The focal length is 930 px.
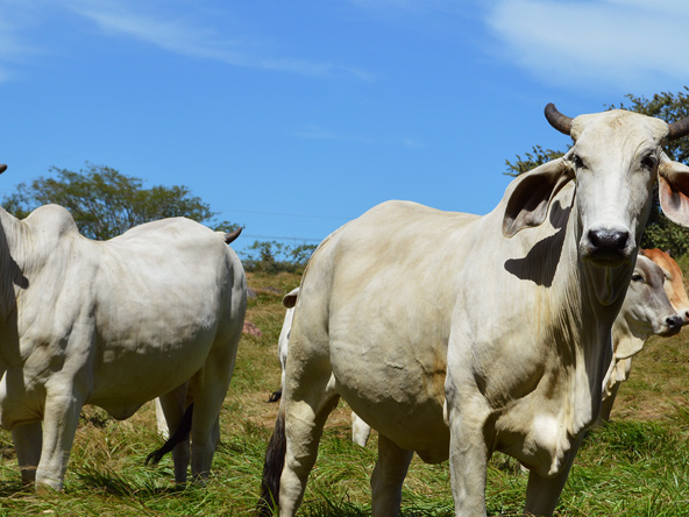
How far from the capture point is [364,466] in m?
6.47

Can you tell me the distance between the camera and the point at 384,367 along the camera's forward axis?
13.4 ft

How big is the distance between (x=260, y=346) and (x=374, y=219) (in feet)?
39.0

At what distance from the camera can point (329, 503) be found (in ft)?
16.4

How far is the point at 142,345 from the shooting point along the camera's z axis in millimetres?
6075

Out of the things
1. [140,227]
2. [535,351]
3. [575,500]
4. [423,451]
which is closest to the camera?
[535,351]

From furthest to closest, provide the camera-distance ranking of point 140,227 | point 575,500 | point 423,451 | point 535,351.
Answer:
point 140,227
point 575,500
point 423,451
point 535,351

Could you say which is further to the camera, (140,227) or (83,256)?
(140,227)

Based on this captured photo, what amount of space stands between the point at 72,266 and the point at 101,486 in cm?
139

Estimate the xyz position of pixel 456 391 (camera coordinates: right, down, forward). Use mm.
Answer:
(428, 509, 3580)

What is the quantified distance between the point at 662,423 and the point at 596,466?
299cm

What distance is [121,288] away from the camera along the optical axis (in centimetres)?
604

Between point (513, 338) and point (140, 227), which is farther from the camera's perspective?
point (140, 227)

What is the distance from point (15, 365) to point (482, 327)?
10.4 ft

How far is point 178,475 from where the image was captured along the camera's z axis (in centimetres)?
684

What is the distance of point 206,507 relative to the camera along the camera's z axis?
5135mm

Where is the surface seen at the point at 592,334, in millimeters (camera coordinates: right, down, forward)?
(920, 283, 3506)

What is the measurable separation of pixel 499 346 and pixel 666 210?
0.76 m

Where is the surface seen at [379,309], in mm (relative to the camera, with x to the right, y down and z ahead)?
(157, 225, 4147)

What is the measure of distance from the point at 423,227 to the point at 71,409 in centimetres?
242

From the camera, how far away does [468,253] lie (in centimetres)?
388

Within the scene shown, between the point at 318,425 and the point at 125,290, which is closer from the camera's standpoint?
the point at 318,425

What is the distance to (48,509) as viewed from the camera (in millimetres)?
4769
